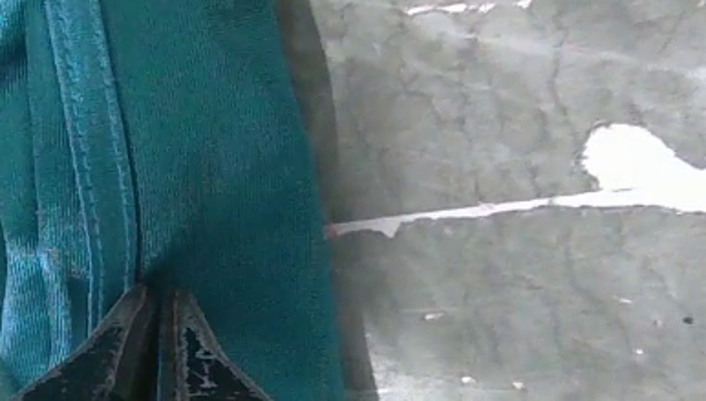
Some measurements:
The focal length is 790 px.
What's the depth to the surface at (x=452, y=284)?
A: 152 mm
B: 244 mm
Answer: A
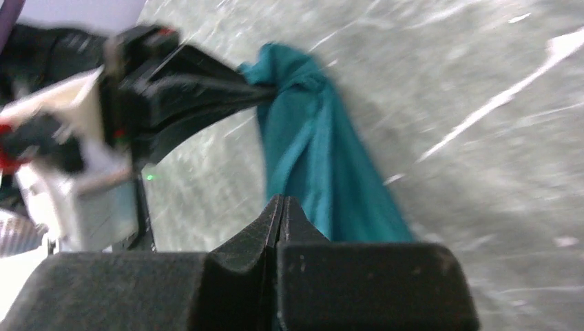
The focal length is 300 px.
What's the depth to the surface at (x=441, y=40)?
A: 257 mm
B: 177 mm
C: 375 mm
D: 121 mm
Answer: B
